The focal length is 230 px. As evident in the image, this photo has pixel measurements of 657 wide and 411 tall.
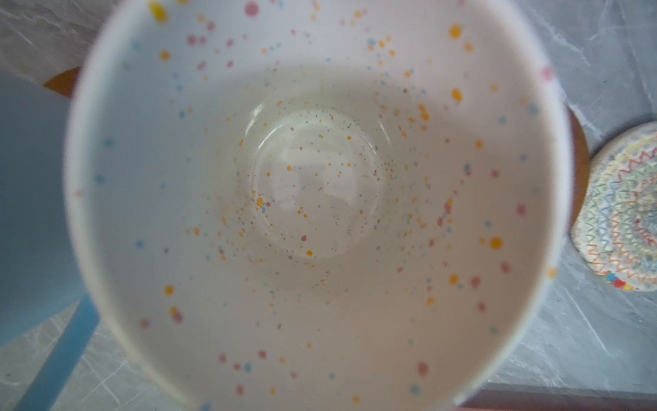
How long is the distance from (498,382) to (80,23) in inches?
13.61

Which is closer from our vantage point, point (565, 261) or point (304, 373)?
point (304, 373)

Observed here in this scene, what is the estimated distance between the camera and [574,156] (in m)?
0.138

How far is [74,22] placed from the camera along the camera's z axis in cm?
13.2

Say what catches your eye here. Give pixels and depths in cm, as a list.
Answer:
- speckled cup (320, 195): 13.1 cm

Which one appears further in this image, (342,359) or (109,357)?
(109,357)

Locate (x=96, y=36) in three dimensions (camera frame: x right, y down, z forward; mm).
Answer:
(-130, -90, 134)

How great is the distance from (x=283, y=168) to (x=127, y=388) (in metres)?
0.179

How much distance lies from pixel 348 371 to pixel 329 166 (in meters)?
0.090

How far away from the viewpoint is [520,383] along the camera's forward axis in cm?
16.7

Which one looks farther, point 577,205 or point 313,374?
point 577,205

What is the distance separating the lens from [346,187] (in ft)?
0.429

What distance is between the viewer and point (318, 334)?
0.252 feet

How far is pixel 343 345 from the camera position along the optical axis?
0.072 m

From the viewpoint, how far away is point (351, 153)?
0.128m

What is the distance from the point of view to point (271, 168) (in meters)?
0.128

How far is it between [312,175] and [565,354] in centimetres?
21.8

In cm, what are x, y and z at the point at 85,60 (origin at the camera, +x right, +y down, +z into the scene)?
(-13.8, -7.7, 13.5)
